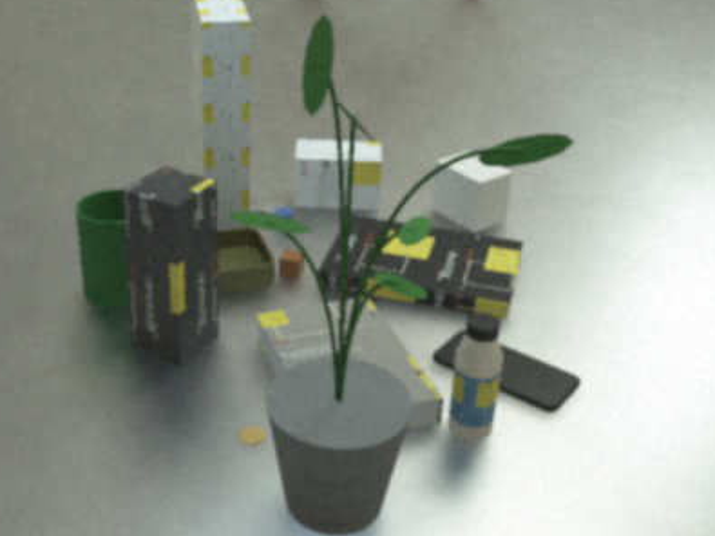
Q: What is the Euclidean distance between the block @ (471,192) and the surface at (305,464)? Round it. Reply in plain English.
A: The estimated distance from the surface at (305,464) to the block @ (471,192) is 23 in.
Q: How far does the camera sit from the box @ (221,93)? Round it. Reply in plain English.
A: Looking through the camera, the box @ (221,93) is about 46 in away.
Q: Is the surface at (305,464) nearer the camera than the surface at (306,160), or is it the reverse? Reply in plain English.
A: Comparing the surface at (305,464) with the surface at (306,160), the nearer to the camera is the surface at (305,464).
Q: Tell me the distance between the book @ (433,265) and the box @ (221,93). Round it. Reply in plain English.
A: The box @ (221,93) lies at a distance from the book @ (433,265) of about 13 in.
Q: Depth of the phone @ (522,375) from the viewer? Round it. Reply in plain English.
A: Seen from the camera, the phone @ (522,375) lies at a depth of 41 in.
Q: Estimate how far the surface at (140,232) lies from the phone @ (522,375) in the physical scene. Round it. Reply in plain English.
A: The estimated distance from the surface at (140,232) to the phone @ (522,375) is 16 in.
